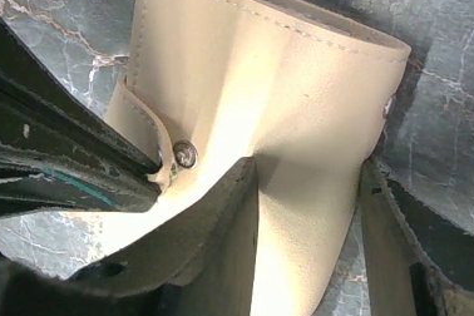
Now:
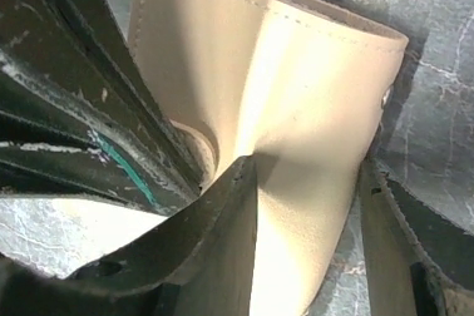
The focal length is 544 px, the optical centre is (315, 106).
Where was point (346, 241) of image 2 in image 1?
[350, 249]
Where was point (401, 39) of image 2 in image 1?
[404, 48]
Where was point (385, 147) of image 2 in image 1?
[389, 155]
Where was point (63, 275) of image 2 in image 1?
[65, 276]
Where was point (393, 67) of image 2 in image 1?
[395, 76]
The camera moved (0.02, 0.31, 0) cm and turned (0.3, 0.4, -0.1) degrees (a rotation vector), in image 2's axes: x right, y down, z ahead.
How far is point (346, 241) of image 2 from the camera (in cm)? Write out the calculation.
In image 1: (350, 249)
Lens distortion: small
Corrected for the turn = (350, 249) rotated by (-0.3, -0.4, 0.1) degrees = (346, 252)
Shift in y = 252 - 241 = 11 px
Pixels from centre = 252 - 106 = 146 px
Depth = (focal length * move down - pixels from centre * move ahead) / shift = (544 * 0.31 - 146 * 0) / 11 = (168.64 - 0) / 11 = 168.64 / 11 = 15.3 cm
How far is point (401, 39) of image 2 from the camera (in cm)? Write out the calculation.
In image 1: (404, 48)
Lens distortion: small
Corrected for the turn = (404, 48) rotated by (-0.3, -0.4, 0.1) degrees = (400, 51)
Shift in y = 51 - 39 = 12 px
Pixels from centre = 51 - 106 = -55 px
Depth = (focal length * move down - pixels from centre * move ahead) / shift = (544 * 0.31 - (-55) * 0) / 12 = (168.64 - 0) / 12 = 168.64 / 12 = 14.1 cm
